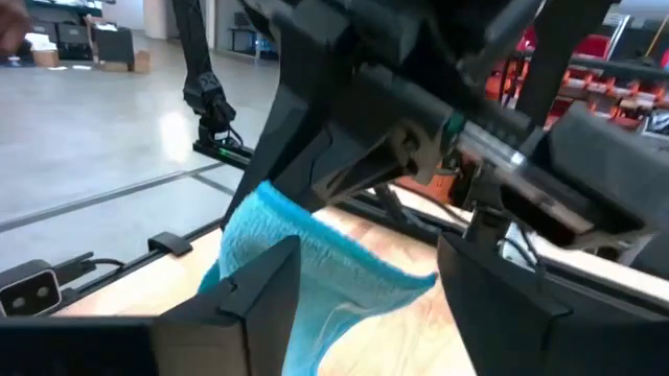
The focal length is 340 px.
Along the gripper's own axes, the blue towel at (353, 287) is offset from the fingertips by 5 millimetres left, 13 millimetres down and 3 millimetres back.
